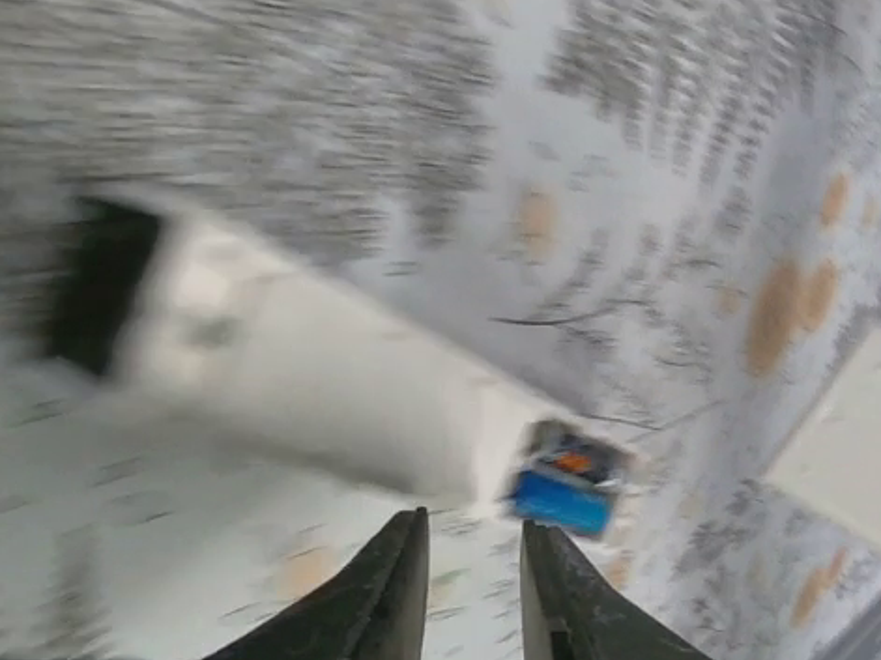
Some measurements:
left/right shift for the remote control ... Left: 1.0 inches.
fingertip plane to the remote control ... 0.4 inches.
